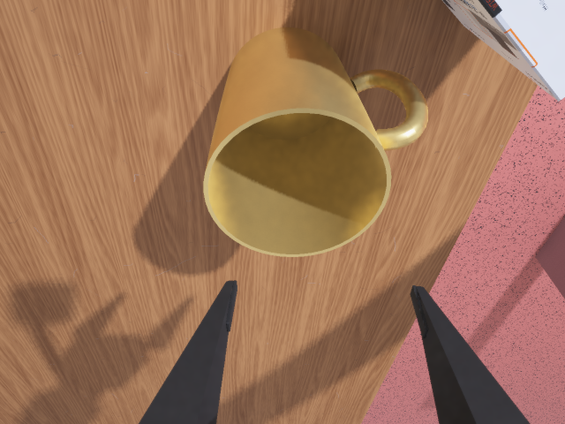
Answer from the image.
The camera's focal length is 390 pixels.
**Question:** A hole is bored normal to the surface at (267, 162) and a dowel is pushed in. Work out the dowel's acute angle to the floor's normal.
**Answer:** approx. 88 degrees

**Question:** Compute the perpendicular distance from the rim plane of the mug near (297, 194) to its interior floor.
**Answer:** approx. 10.5 centimetres

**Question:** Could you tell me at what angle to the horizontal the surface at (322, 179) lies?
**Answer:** approx. 88 degrees

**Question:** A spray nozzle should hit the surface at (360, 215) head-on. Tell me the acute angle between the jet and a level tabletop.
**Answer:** approx. 1 degree

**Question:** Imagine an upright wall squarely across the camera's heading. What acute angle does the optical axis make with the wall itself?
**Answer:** approx. 41 degrees

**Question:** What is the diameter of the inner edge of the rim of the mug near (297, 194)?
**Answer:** approx. 7.8 centimetres

